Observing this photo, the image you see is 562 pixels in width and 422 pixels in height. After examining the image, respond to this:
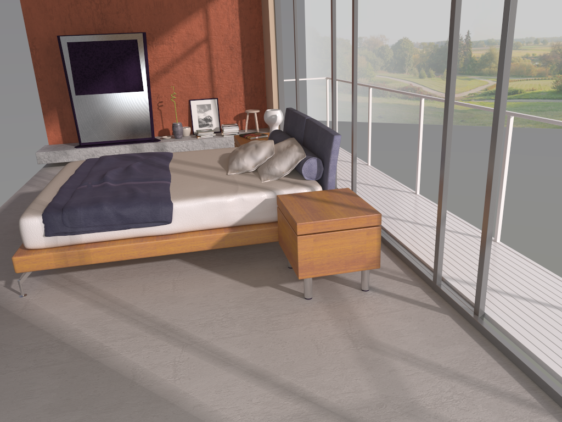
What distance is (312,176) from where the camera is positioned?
3.91 m

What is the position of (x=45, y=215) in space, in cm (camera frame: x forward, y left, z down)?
(339, 164, 3)

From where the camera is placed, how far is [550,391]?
227 centimetres

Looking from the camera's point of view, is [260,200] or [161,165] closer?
[260,200]

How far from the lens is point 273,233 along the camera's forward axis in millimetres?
3719

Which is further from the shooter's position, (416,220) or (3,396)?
(416,220)

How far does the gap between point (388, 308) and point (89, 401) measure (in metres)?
1.80

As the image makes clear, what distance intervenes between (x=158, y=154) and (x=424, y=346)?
3361 mm

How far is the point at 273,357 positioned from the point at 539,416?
1298 mm

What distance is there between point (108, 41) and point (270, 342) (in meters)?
5.78

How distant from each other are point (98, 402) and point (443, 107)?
2257 centimetres

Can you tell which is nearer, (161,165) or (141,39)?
(161,165)

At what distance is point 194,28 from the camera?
24.7 feet

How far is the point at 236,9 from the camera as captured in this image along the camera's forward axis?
7574mm

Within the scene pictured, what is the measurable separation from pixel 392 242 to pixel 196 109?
16.2 ft

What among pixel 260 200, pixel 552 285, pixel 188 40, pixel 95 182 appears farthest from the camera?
pixel 188 40

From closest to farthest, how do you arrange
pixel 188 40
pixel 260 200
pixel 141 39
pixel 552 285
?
1. pixel 552 285
2. pixel 260 200
3. pixel 141 39
4. pixel 188 40

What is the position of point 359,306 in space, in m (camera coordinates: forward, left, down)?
(3.13, -0.51, 0.62)

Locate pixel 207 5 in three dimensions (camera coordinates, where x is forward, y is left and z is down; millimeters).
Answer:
(7474, 1125, -3148)

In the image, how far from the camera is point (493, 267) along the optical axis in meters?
3.41

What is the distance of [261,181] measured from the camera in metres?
3.93

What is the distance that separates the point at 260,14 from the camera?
7.67 m

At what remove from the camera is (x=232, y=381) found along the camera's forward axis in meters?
2.49
